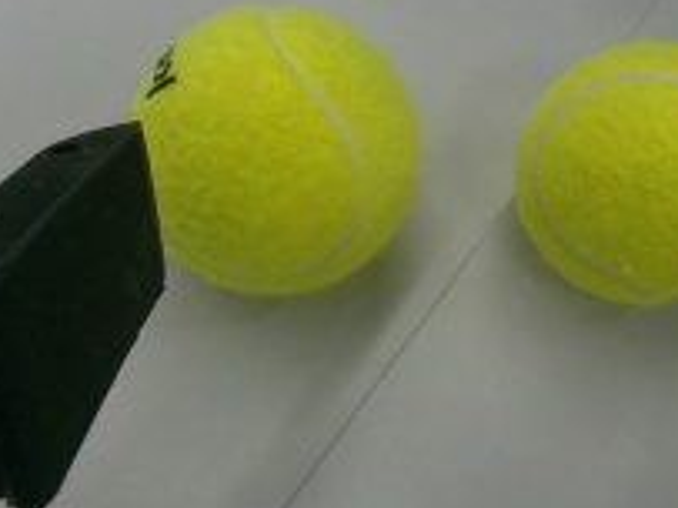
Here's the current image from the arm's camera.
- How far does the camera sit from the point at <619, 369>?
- Approximately 19.1 centimeters.
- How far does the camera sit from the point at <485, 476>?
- Approximately 17.5 centimeters.
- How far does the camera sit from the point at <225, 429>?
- Approximately 17.5 centimeters.
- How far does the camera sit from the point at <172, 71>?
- Approximately 15.1 centimeters.
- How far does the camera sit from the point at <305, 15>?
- Approximately 15.7 centimeters.
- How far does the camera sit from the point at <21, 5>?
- Approximately 22.6 centimeters.
